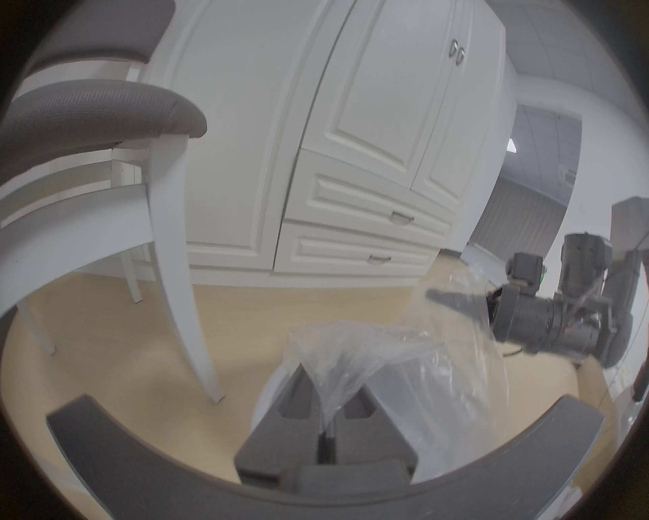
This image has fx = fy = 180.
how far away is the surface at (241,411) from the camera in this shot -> 25.5 centimeters.
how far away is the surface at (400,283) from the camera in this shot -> 85.1 centimeters.
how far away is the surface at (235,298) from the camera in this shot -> 50.5 centimeters.
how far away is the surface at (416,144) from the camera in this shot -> 45.8 centimeters.
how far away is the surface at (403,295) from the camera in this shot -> 81.0 centimeters.
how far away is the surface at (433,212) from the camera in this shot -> 62.1 centimeters.
